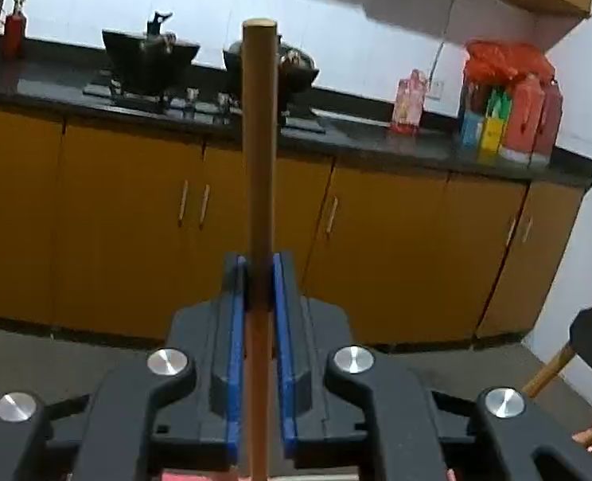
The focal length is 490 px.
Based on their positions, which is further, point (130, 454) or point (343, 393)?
point (343, 393)

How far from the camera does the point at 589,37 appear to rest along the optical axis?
174.2 cm

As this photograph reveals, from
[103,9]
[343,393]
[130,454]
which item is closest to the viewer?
[130,454]

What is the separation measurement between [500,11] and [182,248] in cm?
178.2

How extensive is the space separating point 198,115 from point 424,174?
0.725 meters

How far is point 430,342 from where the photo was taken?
1.923 m

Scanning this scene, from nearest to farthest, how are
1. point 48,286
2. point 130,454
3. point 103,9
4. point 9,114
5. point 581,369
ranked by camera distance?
point 130,454 < point 9,114 < point 48,286 < point 103,9 < point 581,369

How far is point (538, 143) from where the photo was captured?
1.879m

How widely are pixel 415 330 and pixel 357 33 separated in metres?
1.183

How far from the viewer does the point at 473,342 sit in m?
1.996

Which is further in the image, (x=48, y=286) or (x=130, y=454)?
(x=48, y=286)

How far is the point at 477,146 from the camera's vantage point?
1955 millimetres

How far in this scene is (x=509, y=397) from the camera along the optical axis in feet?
0.247

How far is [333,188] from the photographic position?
143.6 centimetres

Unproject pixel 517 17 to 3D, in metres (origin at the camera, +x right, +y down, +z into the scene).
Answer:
(1.101, -1.021, 2.013)

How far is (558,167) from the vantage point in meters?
1.860

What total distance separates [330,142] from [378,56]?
29.31 inches

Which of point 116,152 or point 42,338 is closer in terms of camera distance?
point 116,152

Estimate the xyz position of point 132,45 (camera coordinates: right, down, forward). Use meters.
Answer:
(-0.473, -0.552, 1.275)

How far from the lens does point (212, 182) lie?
1.321 metres

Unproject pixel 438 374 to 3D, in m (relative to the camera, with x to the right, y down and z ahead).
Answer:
(0.534, 0.518, 1.745)

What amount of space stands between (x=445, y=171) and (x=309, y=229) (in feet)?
1.603

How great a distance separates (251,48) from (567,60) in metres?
2.315
